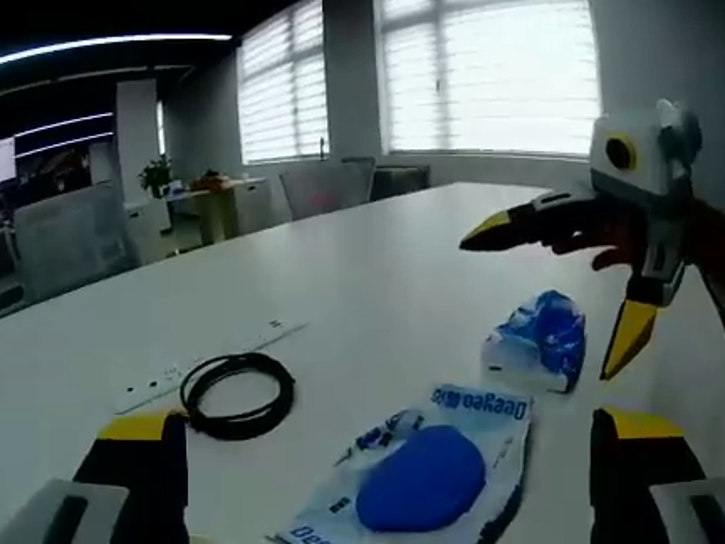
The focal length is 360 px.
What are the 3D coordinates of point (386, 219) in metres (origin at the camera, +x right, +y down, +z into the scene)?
(0.076, -0.166, 1.111)

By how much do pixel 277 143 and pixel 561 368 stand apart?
13.324 feet

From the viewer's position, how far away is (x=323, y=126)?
10.779 ft

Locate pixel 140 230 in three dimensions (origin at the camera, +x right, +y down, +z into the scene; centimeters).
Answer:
(-189.5, -31.4, 257.3)

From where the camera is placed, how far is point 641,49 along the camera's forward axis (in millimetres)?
1238

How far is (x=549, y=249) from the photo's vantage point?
708 mm

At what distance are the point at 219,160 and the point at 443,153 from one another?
3.747 m

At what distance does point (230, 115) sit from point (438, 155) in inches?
131.64

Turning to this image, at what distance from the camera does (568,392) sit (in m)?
0.299

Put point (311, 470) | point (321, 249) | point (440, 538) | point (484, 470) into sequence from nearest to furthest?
point (440, 538)
point (484, 470)
point (311, 470)
point (321, 249)

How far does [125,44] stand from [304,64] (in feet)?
8.741

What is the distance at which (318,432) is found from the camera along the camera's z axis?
0.298 m

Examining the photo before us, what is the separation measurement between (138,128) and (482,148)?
5.235m

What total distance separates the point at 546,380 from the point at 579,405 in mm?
45

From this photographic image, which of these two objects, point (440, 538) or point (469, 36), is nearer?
point (440, 538)

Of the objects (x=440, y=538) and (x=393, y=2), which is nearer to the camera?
(x=440, y=538)

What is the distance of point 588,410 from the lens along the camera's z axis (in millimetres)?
268

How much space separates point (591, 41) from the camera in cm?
145.8

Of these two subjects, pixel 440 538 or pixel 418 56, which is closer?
pixel 440 538

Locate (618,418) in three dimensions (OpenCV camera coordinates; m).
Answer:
(0.072, 0.044, 0.076)

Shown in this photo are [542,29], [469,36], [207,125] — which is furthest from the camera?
[207,125]

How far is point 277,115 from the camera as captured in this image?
3730 millimetres

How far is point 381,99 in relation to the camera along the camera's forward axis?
8.701 feet
